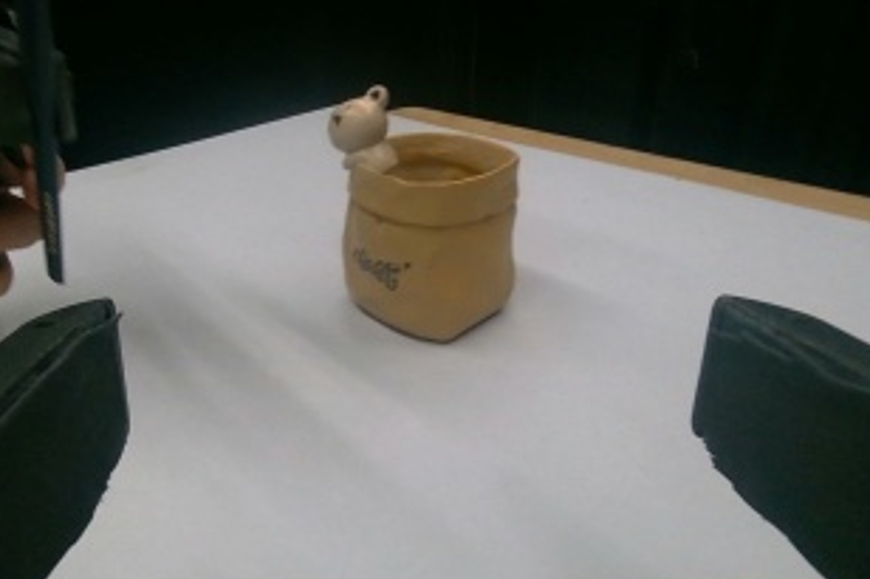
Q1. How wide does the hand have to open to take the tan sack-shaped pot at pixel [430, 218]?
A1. 7.5 cm

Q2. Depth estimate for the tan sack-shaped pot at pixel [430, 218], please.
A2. 25.5 cm

